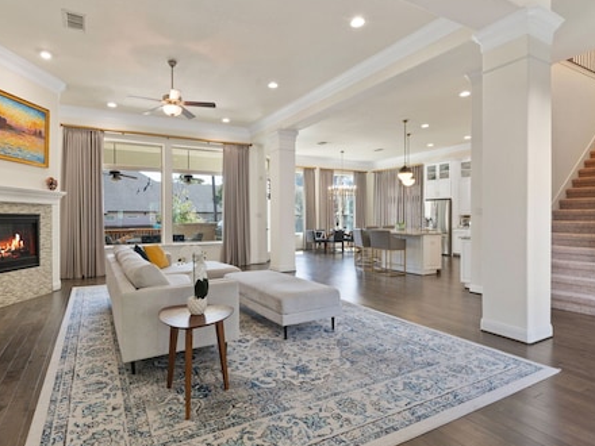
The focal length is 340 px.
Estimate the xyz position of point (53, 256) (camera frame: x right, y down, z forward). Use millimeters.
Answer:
(-3737, 505, 4812)

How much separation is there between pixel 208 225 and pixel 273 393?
5.96 m

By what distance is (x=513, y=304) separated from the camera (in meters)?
3.46

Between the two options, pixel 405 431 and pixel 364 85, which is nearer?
pixel 405 431

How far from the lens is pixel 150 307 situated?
2.44 metres

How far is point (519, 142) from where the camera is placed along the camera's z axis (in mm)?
3344

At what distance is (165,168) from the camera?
6.93 metres

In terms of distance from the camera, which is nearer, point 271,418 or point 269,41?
point 271,418

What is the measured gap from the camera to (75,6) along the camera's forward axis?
303 cm

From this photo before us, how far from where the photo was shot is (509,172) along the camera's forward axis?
344 cm

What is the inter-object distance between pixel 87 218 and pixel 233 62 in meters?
4.01

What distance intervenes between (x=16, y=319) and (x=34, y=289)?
1.12m

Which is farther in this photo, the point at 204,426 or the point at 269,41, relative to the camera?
the point at 269,41

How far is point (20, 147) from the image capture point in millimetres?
4178

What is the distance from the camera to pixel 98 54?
3981mm

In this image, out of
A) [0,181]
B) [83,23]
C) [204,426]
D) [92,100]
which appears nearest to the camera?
[204,426]

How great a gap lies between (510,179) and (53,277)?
5974 mm

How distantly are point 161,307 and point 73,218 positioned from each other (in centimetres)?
465

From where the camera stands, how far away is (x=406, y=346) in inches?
126

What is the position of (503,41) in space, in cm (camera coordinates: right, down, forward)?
(186, -168, 338)

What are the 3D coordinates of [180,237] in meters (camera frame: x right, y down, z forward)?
(-2.62, 0.31, 7.32)

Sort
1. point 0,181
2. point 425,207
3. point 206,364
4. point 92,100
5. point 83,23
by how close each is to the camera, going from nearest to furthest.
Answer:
point 206,364 → point 83,23 → point 0,181 → point 92,100 → point 425,207

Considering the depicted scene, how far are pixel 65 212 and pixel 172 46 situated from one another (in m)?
3.86
